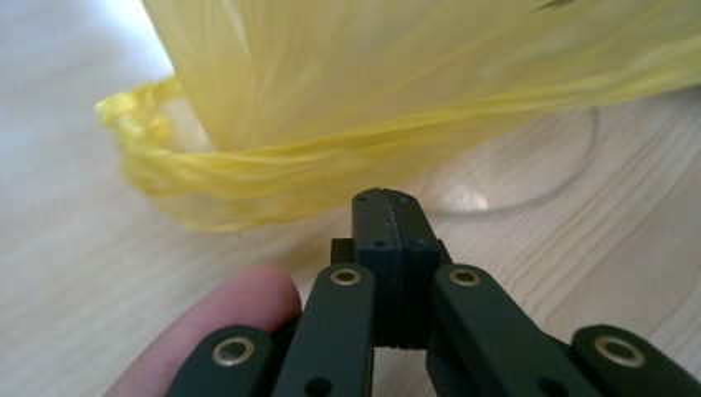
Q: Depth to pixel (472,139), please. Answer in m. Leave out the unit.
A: 0.153
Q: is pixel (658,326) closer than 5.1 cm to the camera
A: no
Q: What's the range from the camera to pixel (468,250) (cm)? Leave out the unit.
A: 12.3
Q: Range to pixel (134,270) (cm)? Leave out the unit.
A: 12.7
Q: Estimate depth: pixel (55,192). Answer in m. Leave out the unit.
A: 0.153
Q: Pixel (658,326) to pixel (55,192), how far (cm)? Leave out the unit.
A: 22.6
